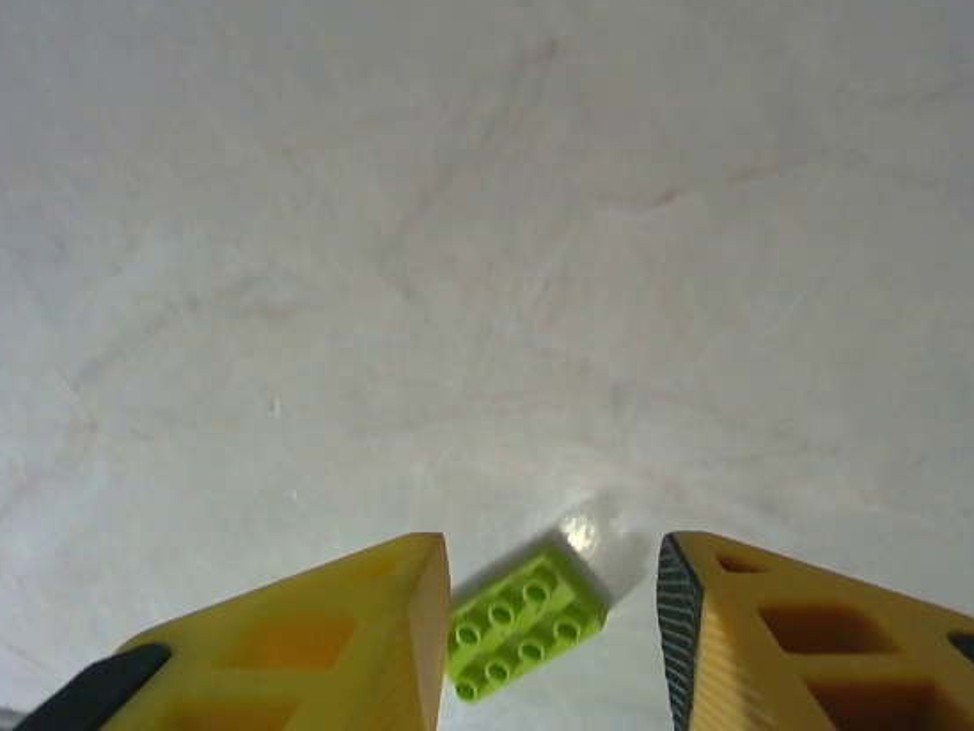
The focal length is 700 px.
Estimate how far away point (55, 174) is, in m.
0.260
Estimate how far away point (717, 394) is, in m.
0.209
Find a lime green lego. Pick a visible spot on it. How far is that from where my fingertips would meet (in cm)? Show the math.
Where the fingertips would meet: at (554, 570), depth ≈ 9.3 cm
Lime green lego: at (541, 607), depth ≈ 23.1 cm
Ahead = object depth − fingertip depth = 23.1 − 9.3 = 13.8 cm
Right of the fingertips ≈ -0.2 cm
Down from the fingertips ≈ 6.5 cm
Distance = √(ahead² + right² + down²) = √(13.8² + (-0.2)² + 6.5²) = 15.3 cm
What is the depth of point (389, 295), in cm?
23.2
